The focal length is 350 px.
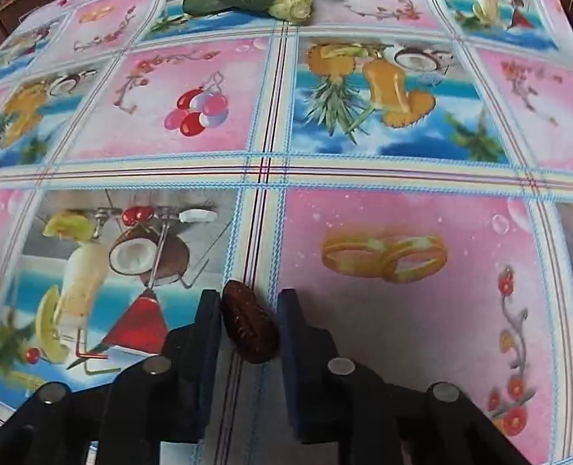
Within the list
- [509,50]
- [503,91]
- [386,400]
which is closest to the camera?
[386,400]

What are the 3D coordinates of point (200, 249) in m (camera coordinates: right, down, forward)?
(-0.037, 0.007, 0.147)

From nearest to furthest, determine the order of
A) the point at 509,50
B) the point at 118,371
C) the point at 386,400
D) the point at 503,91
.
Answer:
the point at 386,400, the point at 118,371, the point at 503,91, the point at 509,50

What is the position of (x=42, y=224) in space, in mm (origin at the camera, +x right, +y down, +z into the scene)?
(-139, -3, 162)

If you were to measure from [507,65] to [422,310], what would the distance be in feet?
0.715

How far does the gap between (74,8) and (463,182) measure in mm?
491

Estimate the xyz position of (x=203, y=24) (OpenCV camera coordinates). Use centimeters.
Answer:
(-7.0, -18.5, 26.1)

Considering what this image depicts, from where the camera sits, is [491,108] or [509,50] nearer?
[491,108]

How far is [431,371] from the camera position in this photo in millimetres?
116

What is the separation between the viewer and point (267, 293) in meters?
0.136

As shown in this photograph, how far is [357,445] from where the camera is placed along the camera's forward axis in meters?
0.056

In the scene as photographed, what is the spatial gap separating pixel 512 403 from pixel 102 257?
194 mm

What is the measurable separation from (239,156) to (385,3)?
0.750ft

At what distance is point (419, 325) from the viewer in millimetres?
125

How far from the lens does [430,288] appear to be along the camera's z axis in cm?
13.2

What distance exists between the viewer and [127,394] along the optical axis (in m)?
0.065

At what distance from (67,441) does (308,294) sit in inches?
3.95

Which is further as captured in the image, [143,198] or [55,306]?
[143,198]

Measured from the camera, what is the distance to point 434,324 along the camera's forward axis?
124 millimetres

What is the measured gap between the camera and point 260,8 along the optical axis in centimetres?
24.7

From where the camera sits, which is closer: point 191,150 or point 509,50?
point 191,150

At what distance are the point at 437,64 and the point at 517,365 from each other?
7.77 inches

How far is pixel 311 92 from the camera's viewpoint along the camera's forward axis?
0.644 feet
